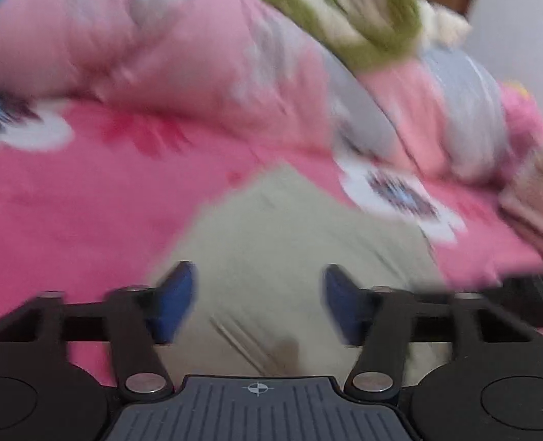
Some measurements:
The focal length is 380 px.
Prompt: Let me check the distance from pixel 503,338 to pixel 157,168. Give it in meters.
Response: 0.375 m

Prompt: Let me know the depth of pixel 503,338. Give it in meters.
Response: 0.080 m

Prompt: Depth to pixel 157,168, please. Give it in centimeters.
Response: 39.7 cm

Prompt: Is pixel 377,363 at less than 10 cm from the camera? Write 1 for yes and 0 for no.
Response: 1

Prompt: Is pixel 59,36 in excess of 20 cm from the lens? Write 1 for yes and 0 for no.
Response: 1

